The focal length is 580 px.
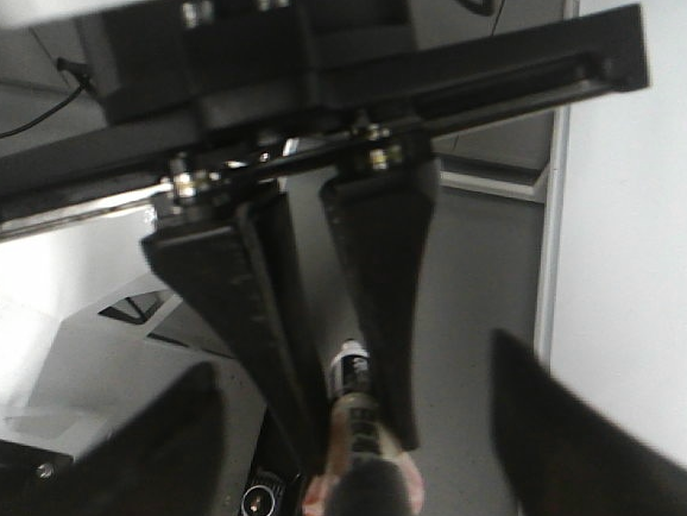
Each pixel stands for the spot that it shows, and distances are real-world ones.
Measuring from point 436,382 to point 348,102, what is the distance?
1093mm

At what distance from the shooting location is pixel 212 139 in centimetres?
10.7

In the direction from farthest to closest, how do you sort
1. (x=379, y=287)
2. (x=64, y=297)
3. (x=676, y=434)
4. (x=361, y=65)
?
(x=64, y=297), (x=676, y=434), (x=379, y=287), (x=361, y=65)

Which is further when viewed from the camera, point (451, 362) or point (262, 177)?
point (451, 362)

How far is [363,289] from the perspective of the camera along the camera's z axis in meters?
0.131

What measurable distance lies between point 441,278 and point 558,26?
1.119 m

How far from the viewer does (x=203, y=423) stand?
3.95 inches

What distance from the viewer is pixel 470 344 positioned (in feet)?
3.841

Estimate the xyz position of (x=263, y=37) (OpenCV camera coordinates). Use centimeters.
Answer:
(-1.3, -3.7, 9.7)

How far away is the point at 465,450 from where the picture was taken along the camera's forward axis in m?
1.103

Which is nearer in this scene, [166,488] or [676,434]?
[166,488]

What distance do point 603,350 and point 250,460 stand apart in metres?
0.645

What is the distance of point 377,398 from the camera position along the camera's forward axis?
0.146 m

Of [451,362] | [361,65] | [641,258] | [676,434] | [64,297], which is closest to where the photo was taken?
[361,65]

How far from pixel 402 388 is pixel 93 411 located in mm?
460

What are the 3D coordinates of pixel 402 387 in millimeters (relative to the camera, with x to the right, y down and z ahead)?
(14, 31, 143)

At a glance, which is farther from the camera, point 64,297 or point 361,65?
point 64,297

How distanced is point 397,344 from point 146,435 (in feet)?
0.222

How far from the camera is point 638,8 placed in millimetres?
117

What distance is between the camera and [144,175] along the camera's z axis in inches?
4.87

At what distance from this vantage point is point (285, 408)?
144 mm

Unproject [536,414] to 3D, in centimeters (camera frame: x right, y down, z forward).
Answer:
(3.0, 2.4, 9.2)
